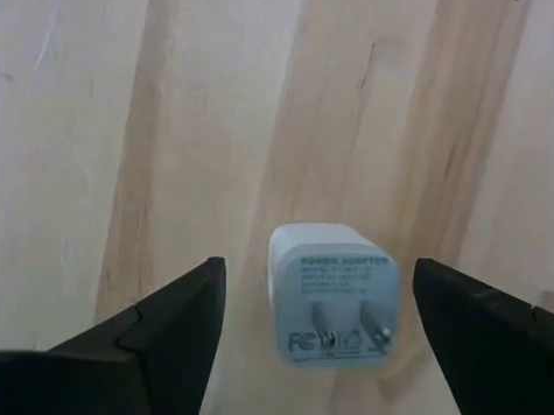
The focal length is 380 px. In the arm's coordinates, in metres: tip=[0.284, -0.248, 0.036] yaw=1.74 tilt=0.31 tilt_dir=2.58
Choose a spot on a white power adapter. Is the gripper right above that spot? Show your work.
White power adapter: pixel (332, 279)
Going straight down, the gripper lands at: (322, 274)
Gap right in the image ≈ -0.001 m
Gap up in the image ≈ 0.003 m
Image right, in the arm's axes = (cos(yaw), sin(yaw)) = (cos(1.74), sin(1.74)) = (-0.168, 0.986)
Image up, in the arm's axes = (-sin(yaw), cos(yaw)) = (-0.986, -0.168)
Move = gap right · image right + gap up · image up = -0.001 · (-0.168, 0.986) + 0.003 · (-0.986, -0.168) = (-0.003, -0.001) m
Target = tip + move = (0.284, -0.248) + (-0.003, -0.001) = (0.281, -0.249) m
Distance to move = √((-0.003)² + (-0.001)²) = 0.003 m
Lined up (within 0.02 m)? 0.003 < 0.02, so yes
